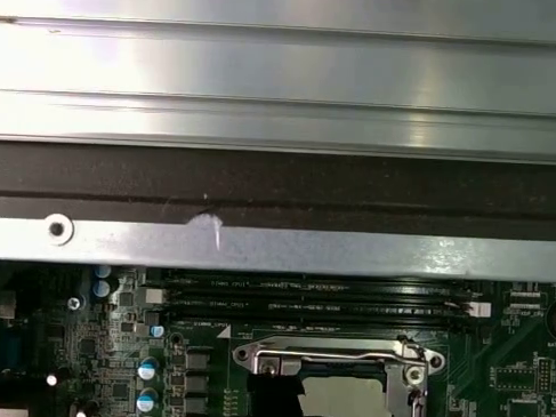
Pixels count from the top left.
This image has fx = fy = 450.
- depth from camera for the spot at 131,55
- 0.235 m.
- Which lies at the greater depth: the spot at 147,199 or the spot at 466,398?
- The spot at 466,398.
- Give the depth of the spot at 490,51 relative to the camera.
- 0.247 m.
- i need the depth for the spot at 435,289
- 0.222 m.
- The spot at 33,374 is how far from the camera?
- 0.206 m.
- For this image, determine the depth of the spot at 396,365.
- 0.216 m.
